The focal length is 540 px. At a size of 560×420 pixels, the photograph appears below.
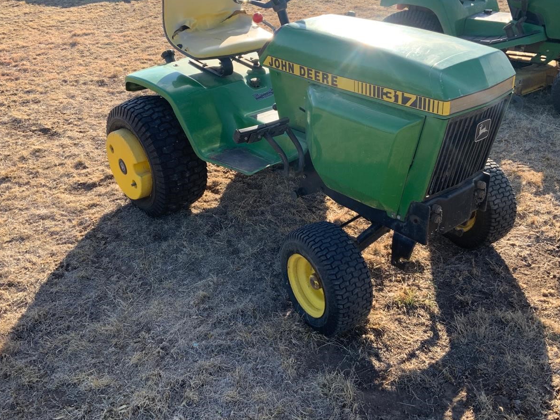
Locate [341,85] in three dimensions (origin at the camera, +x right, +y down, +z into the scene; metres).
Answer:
(0.27, -0.54, 2.33)

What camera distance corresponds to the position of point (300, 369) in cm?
237

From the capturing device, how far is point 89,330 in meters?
2.62

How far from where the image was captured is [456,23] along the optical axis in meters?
4.86

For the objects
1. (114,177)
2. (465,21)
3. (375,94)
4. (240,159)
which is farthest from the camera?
(465,21)

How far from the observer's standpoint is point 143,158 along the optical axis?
3.19 m

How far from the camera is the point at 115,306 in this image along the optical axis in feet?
9.10

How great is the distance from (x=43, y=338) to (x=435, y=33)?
230cm

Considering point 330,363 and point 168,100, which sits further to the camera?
point 168,100

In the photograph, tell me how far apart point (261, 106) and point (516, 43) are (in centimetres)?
262

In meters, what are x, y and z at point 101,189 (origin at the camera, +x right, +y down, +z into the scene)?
(-1.23, -0.15, 3.77)

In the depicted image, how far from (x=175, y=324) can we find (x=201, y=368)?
32 cm

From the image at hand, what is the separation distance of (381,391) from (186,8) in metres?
2.64

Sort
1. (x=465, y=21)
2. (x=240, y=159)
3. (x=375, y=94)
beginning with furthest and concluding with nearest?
1. (x=465, y=21)
2. (x=240, y=159)
3. (x=375, y=94)

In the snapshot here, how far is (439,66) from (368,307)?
1055 mm

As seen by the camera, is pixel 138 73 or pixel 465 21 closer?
pixel 138 73

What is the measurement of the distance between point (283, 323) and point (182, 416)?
0.64 metres

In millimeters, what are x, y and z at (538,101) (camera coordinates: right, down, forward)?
(2353, -991, 4878)

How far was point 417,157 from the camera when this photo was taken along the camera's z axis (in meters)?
2.15

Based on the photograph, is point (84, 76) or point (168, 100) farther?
point (84, 76)

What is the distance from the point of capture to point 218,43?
330cm

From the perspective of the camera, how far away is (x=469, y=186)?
7.69ft

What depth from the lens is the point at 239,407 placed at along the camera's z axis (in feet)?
7.28
